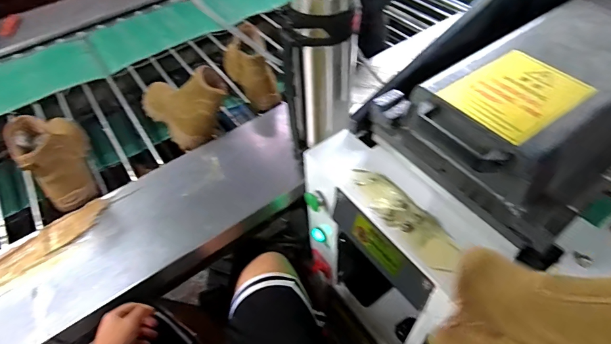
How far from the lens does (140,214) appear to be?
0.76m

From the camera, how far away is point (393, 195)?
1.909 ft

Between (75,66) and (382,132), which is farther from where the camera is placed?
(75,66)

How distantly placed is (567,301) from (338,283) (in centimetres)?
63.2

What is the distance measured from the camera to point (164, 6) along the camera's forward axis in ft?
4.58

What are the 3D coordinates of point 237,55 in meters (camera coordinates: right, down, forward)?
(-0.170, -0.291, 0.921)

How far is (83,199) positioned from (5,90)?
752 mm

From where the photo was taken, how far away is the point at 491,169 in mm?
473

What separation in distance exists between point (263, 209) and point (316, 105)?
0.792 feet

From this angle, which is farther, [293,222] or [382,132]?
[293,222]

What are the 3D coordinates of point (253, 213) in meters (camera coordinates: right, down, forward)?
(-0.108, 0.086, 0.765)

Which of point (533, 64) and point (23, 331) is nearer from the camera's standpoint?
point (533, 64)

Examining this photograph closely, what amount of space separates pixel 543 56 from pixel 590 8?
18.8 cm

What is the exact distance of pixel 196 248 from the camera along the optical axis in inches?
28.03

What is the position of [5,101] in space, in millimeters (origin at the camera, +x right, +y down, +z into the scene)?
(-1030, -243, 1268)

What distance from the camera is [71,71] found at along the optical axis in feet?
4.40

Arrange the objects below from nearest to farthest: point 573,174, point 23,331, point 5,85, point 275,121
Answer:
point 573,174
point 23,331
point 275,121
point 5,85

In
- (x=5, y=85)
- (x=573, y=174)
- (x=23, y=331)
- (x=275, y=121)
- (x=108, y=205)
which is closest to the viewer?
(x=573, y=174)

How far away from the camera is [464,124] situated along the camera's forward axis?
491 millimetres

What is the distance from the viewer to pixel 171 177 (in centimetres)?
81.8

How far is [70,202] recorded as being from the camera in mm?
816

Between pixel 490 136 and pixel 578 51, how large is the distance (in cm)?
24.3

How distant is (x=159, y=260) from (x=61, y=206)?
0.30 metres
